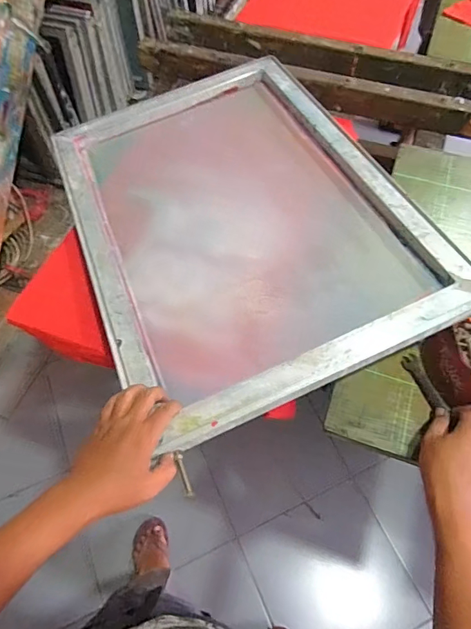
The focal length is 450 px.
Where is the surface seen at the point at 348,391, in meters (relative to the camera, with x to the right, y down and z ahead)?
(0.151, 0.102, 0.598)

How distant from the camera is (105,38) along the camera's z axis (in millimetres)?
1922

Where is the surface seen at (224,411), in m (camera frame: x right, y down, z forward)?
(-0.012, 0.112, 0.529)

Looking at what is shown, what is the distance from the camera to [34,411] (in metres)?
1.56

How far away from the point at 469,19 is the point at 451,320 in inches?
38.10

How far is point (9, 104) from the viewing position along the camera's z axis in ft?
4.50

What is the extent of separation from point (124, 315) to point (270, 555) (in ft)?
3.51

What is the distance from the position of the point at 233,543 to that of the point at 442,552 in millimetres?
1004

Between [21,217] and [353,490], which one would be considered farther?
[21,217]

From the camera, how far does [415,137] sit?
0.89 metres

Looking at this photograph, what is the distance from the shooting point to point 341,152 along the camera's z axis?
730mm

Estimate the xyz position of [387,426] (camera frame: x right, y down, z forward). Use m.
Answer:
(0.196, 0.143, 0.578)

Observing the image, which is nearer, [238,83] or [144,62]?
[238,83]

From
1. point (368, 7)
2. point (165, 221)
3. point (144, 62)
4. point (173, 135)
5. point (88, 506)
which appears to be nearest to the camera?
point (88, 506)

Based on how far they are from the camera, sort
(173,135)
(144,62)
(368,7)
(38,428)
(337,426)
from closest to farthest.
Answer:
(337,426), (173,135), (144,62), (368,7), (38,428)

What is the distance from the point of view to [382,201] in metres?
0.66

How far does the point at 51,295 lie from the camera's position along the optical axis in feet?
2.25

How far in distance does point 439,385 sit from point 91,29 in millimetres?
1881

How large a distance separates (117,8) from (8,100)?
889 millimetres

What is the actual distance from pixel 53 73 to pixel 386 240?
135.8 centimetres

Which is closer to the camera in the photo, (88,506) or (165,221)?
(88,506)

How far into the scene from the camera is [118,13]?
6.322ft

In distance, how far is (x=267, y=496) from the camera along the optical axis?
1405mm
